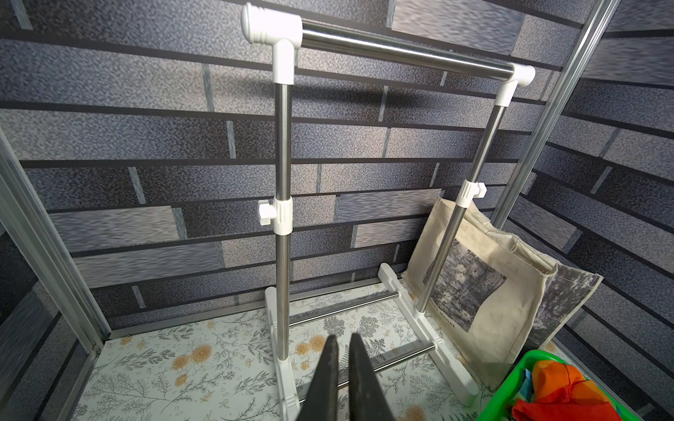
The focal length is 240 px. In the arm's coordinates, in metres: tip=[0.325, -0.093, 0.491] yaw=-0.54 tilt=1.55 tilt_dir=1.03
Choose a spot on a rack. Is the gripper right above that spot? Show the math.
Rack: pixel (283, 146)
Going straight down, the gripper lands: below the image
Gap right in the image ≈ -0.070 m
Gap up in the image ≈ 0.219 m
Image right, in the arm's axes = (cos(yaw), sin(yaw)) = (cos(-0.54), sin(-0.54)) = (0.858, -0.514)
Image up, in the arm's axes = (-sin(yaw), cos(yaw)) = (0.514, 0.858)
Move = gap right × image right + gap up × image up = -0.070 × (0.858, -0.514) + 0.219 × (0.514, 0.858) = (0.053, 0.224) m
Target = tip + move = (0.325, -0.093) + (0.053, 0.224) = (0.378, 0.131) m
Distance to move = √(0.053² + 0.224²) = 0.230 m
Lined up (within 0.02 m)? 0.230 ≥ 0.02, so no
